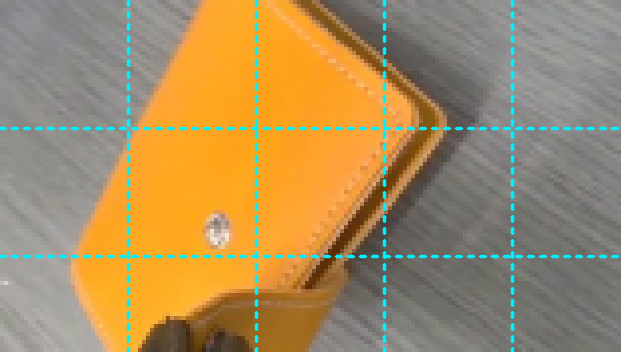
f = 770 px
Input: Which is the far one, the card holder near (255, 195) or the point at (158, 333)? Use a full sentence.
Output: Between the point at (158, 333) and the card holder near (255, 195), the one that lies farther from the camera is the card holder near (255, 195).
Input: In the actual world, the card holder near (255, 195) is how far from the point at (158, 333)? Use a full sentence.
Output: The segment joining the card holder near (255, 195) and the point at (158, 333) has a length of 49 millimeters.
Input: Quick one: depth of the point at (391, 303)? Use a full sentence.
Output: The z-distance from the camera to the point at (391, 303) is 193 millimeters.
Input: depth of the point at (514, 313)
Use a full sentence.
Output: The distance between the lens and the point at (514, 313) is 180 millimeters.
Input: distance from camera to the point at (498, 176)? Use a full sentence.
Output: The point at (498, 176) sits 180 millimeters from the camera.
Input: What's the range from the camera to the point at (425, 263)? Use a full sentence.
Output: The range from the camera to the point at (425, 263) is 189 millimeters.
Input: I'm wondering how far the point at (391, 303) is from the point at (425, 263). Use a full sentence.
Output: A string stretched from the point at (425, 263) to the point at (391, 303) would measure 14 millimeters.
